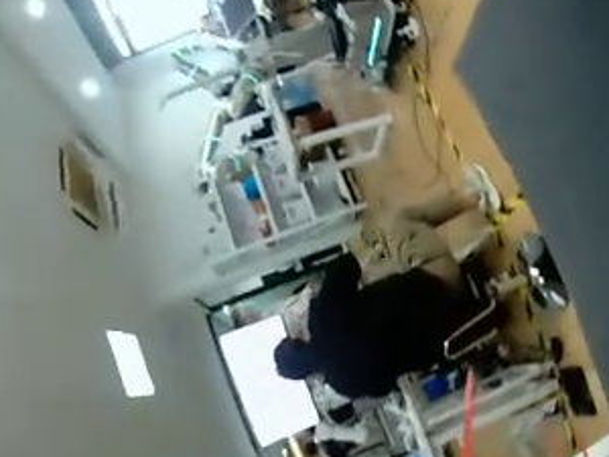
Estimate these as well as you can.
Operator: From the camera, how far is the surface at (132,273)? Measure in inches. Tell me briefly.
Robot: Along the camera's viewing axis, the surface at (132,273) is 170.9in out.
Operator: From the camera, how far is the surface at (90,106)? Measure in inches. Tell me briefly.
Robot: Along the camera's viewing axis, the surface at (90,106) is 174.9in out.
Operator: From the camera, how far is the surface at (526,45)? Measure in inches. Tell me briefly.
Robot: Along the camera's viewing axis, the surface at (526,45) is 13.6in out.
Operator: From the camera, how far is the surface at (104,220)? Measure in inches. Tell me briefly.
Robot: Along the camera's viewing axis, the surface at (104,220) is 159.0in out.
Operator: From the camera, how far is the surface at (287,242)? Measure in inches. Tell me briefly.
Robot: Along the camera's viewing axis, the surface at (287,242) is 190.6in out.
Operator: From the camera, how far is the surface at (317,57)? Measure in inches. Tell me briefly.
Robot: Along the camera's viewing axis, the surface at (317,57) is 96.7in out.
